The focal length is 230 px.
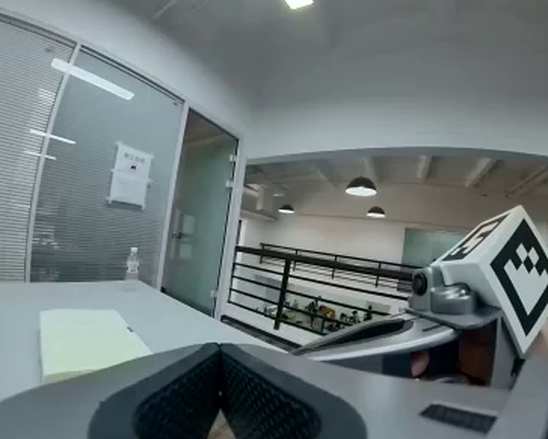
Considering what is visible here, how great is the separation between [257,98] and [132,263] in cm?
293.2

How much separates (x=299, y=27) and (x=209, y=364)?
3.317 meters

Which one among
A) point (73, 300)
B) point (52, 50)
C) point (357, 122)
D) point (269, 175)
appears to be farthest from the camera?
point (269, 175)

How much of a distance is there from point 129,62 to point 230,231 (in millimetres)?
2056

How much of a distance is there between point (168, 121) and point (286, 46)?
77.37 inches

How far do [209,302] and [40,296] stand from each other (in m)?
2.170

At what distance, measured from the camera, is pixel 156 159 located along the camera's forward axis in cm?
178.1

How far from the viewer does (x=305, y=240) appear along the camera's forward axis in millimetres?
6086

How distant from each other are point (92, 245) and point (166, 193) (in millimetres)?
799

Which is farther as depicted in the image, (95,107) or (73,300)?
(95,107)

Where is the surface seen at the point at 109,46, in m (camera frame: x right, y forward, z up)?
(-1.233, 1.288, 1.460)

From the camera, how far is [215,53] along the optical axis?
2.341 metres

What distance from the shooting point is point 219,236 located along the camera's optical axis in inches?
106.89

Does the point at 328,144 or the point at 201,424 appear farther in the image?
the point at 328,144

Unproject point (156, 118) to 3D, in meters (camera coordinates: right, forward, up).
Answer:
(-1.000, 1.749, 0.922)

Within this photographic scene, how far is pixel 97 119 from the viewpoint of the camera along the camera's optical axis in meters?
1.294

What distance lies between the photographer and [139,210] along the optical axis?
1666mm

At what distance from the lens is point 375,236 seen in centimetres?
560.3

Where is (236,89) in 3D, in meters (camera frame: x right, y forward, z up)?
(-0.425, 2.705, 1.678)

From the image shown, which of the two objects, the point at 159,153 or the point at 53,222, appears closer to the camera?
the point at 53,222

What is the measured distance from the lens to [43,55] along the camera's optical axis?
0.860 metres

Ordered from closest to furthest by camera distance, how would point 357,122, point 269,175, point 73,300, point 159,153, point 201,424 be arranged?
point 201,424
point 73,300
point 159,153
point 357,122
point 269,175

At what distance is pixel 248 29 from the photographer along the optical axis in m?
2.407
